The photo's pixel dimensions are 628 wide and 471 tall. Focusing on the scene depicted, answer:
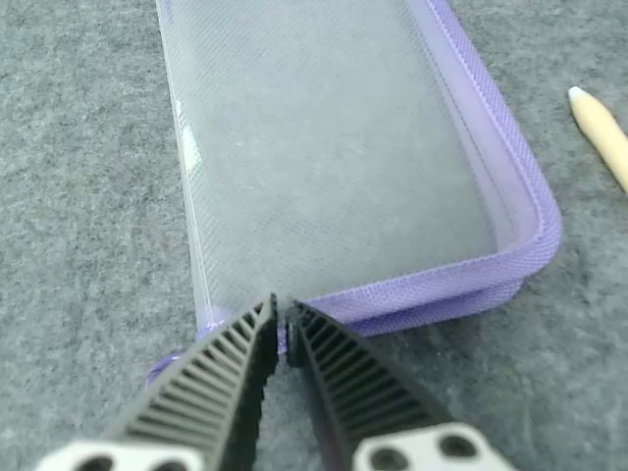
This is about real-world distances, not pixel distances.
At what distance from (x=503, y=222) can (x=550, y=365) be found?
0.166 ft

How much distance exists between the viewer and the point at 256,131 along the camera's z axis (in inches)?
7.50

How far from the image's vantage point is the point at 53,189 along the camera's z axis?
186mm

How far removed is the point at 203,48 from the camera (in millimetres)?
211

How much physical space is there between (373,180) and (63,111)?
143mm

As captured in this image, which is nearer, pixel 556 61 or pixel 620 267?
pixel 620 267

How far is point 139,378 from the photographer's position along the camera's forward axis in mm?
154

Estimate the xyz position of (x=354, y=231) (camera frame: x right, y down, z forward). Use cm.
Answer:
(1.6, -0.2, 17.0)

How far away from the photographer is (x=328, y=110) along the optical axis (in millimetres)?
193

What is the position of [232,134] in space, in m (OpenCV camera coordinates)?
(-0.034, -0.043, 0.191)

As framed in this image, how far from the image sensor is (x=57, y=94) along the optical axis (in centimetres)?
20.6

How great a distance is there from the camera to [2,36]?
0.223 meters

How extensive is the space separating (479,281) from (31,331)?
0.518 feet

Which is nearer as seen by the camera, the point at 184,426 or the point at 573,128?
the point at 184,426

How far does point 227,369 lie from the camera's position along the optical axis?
0.095 metres

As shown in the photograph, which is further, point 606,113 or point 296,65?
point 296,65

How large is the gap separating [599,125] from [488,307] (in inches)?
3.46

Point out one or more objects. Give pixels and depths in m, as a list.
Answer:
- pouch [442,283]: 0.137 m
- yellow pen [603,137]: 0.173 m
